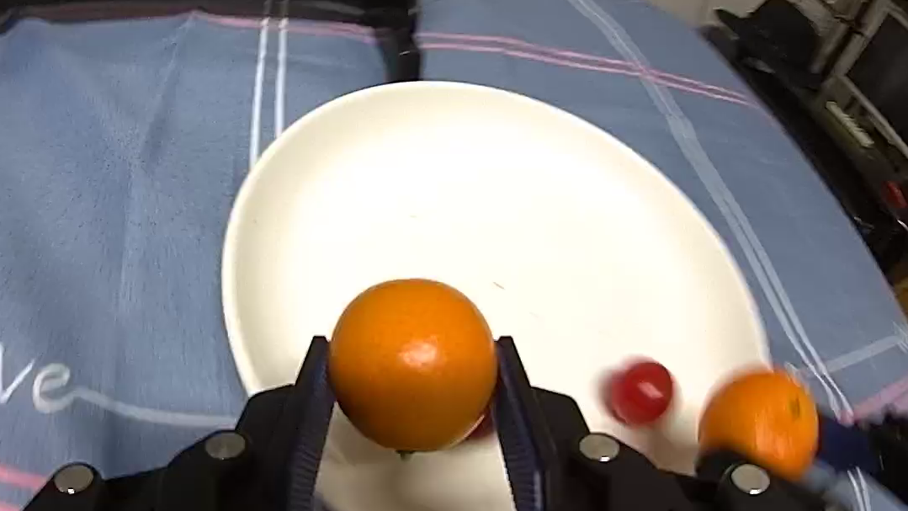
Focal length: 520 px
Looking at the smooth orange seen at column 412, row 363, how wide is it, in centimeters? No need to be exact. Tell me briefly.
Maybe 4 cm.
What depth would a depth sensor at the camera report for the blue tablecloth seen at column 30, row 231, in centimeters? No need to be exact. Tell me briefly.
I'd say 19 cm.
